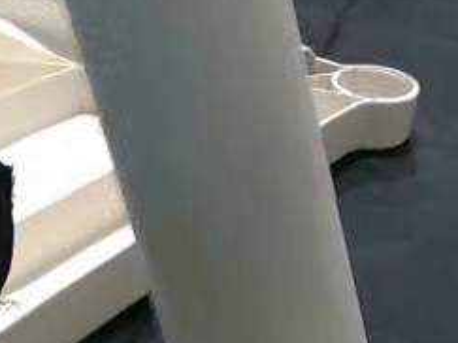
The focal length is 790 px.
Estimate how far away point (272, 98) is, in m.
0.112
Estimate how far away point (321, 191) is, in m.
0.120
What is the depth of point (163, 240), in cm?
11.7
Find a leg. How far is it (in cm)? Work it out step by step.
Pixel: (193, 129)
Edges: (105, 135), (307, 80)
Size in the image = sqrt((307 - 105)^2 + (135 - 80)^2) = 209 px
Real size: about 3.1 cm
Depth = focal length * real size / size in the image = 790 * 3.1 / 209 = 11.7 cm
